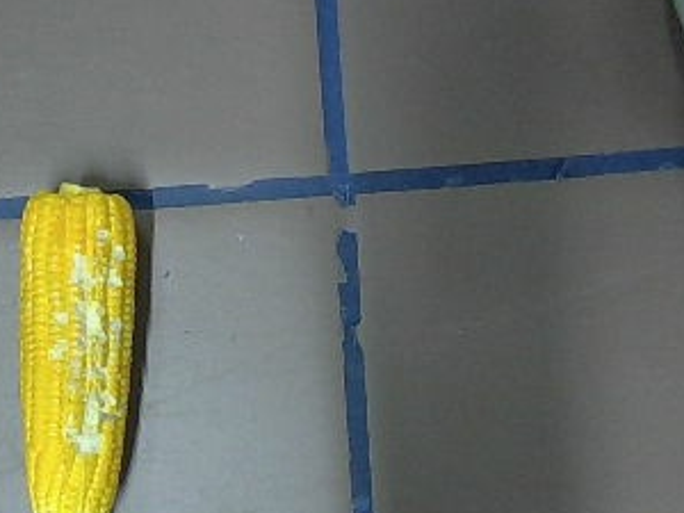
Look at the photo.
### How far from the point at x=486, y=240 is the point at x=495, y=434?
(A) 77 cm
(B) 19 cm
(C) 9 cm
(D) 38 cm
C

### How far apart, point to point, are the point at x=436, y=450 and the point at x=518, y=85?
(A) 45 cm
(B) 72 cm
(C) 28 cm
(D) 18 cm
D

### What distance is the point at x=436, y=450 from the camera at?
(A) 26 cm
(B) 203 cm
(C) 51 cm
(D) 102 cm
C

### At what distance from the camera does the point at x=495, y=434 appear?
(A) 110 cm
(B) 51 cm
B

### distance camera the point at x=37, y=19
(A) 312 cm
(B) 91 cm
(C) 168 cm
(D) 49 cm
D

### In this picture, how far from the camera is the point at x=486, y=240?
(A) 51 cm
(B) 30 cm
A

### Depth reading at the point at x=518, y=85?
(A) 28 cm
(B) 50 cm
B

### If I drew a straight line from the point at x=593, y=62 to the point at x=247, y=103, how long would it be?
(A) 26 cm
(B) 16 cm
B

